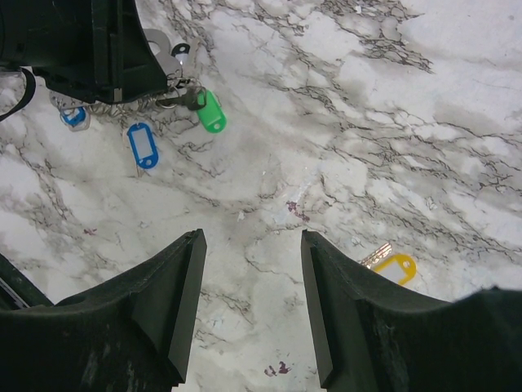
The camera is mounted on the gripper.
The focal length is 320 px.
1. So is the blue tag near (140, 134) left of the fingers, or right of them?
Left
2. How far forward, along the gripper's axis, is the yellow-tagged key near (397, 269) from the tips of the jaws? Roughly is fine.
About 4 cm
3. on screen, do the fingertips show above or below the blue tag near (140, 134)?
Below
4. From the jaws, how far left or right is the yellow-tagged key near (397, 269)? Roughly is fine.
Right: 11 cm
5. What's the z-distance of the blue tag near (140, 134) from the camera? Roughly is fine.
About 31 cm
